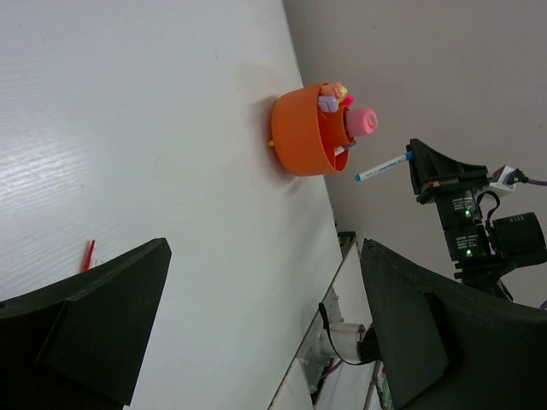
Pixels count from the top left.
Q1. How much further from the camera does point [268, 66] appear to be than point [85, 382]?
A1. 48.6 centimeters.

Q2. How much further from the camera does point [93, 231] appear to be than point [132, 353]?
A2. 16.5 centimeters.

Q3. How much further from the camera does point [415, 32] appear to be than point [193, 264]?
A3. 27.5 centimeters.

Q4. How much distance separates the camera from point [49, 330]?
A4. 7.3 centimeters.

